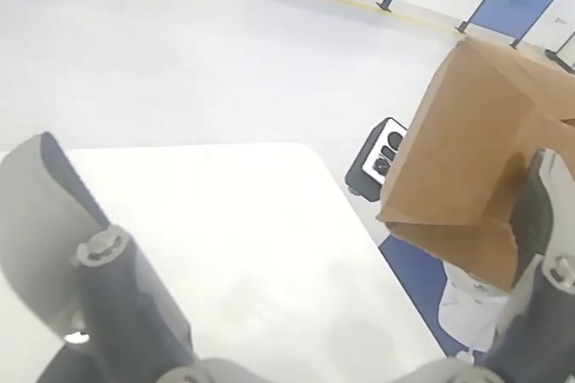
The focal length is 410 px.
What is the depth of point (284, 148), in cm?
74.0
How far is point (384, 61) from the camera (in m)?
3.17
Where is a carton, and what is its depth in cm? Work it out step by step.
Position in the image: (487, 137)
Opposite edges: (472, 274), (567, 74)
Apparent span = √((567 − 472)² + (274 − 74)²) = 221 px
True span ≈ 8.4 cm
Depth = focal length × true span / apparent span = 410 × 8.4 / 221 = 15.6 cm
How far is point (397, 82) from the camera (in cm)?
300.9
